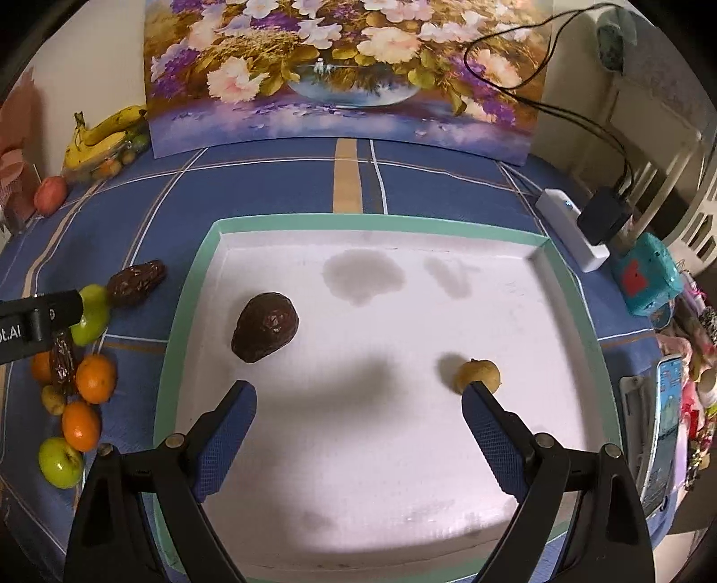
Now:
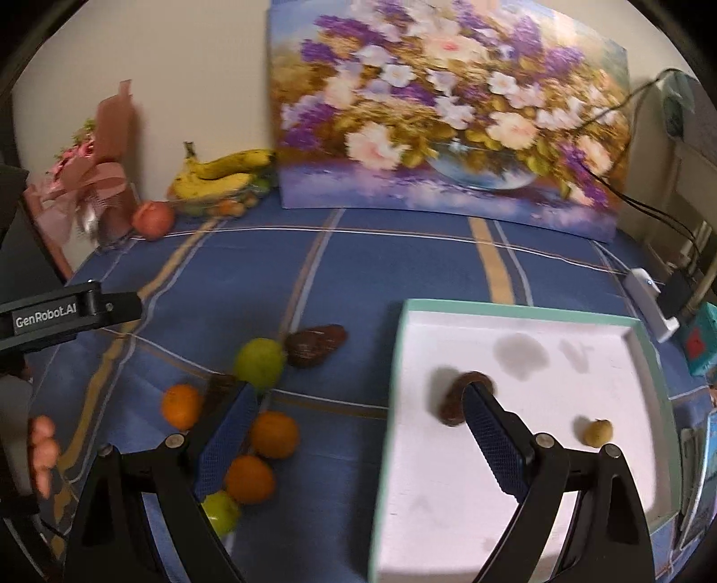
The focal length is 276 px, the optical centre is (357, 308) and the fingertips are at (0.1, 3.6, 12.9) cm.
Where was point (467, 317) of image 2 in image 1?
[290, 234]
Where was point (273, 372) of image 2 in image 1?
[97, 316]
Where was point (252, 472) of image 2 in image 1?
[81, 418]
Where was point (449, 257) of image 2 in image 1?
[299, 177]
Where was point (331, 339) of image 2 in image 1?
[146, 275]
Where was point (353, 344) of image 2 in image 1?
[171, 279]
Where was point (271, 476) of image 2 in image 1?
[98, 422]
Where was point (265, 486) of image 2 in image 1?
[92, 432]
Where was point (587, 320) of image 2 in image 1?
[469, 233]
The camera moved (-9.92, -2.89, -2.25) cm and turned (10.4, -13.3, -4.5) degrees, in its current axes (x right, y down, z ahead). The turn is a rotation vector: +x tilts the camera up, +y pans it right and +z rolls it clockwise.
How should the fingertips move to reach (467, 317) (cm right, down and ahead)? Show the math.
Match in image 1: (290, 234)
Lens distortion: too large to triangulate
Depth: about 23.3 cm
Right of the camera: about 9.9 cm
Down from the camera: about 0.9 cm
From the fingertips = (right, down, depth) - fingertips = (9.9, 0.9, 23.3) - (0.1, 3.6, 12.9) = (9.8, -2.7, 10.4) cm
Between the fingers? no
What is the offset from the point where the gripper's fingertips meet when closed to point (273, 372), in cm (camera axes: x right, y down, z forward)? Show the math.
Match in image 1: (97, 316)
Lens distortion: too large to triangulate
Depth: about 20.4 cm
Right of the camera: about -6.5 cm
Down from the camera: about 5.1 cm
From the fingertips = (right, down, depth) - fingertips = (-6.5, 5.1, 20.4) - (0.1, 3.6, 12.9) = (-6.6, 1.5, 7.5) cm
Between the fingers? no
